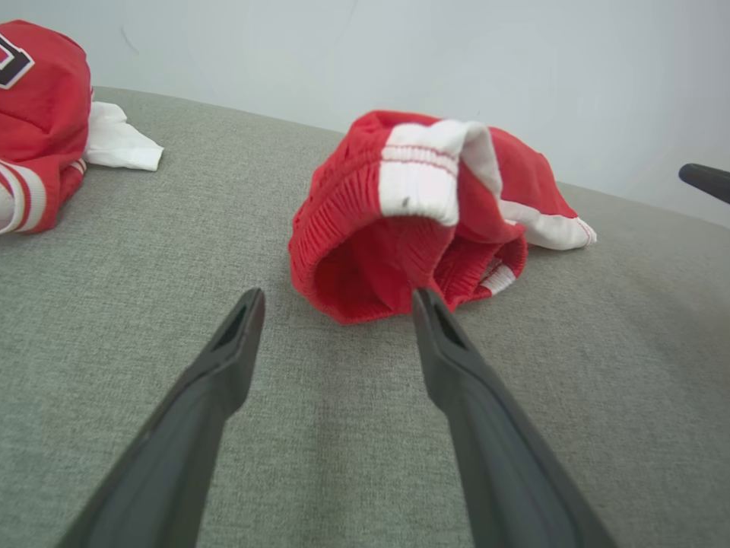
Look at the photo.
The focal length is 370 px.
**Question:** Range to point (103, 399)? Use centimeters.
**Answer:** Roughly 13.5 centimetres.

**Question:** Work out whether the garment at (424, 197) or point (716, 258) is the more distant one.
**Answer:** Point (716, 258).

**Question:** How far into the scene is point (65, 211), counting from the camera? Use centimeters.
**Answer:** Roughly 19.1 centimetres.

